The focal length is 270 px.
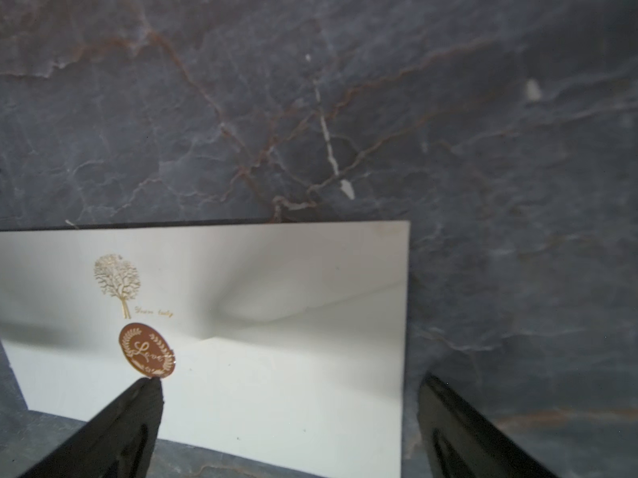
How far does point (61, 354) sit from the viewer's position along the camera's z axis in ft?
0.441

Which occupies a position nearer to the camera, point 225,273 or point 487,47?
point 487,47

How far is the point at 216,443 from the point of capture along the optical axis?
0.132 meters

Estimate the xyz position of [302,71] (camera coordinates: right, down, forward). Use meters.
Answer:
(-0.005, -0.045, 0.077)

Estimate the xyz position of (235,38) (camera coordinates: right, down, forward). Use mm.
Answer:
(-25, -55, 76)

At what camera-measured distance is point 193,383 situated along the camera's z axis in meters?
0.122

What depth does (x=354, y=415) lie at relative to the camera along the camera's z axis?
0.111m

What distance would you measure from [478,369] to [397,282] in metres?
0.039

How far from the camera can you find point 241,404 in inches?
4.74

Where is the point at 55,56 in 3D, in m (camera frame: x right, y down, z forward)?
(-0.095, -0.061, 0.086)

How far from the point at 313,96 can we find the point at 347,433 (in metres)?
0.121

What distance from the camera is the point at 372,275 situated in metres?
0.092

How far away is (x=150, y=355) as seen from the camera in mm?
122

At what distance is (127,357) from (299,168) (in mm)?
125

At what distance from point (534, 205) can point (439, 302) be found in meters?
0.035

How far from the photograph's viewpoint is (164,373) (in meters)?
0.124

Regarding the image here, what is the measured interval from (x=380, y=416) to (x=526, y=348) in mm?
55

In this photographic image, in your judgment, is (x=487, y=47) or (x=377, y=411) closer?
(x=487, y=47)

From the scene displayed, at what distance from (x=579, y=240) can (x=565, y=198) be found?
0.039 ft

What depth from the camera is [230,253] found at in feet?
0.321

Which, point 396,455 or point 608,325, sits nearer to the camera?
point 608,325
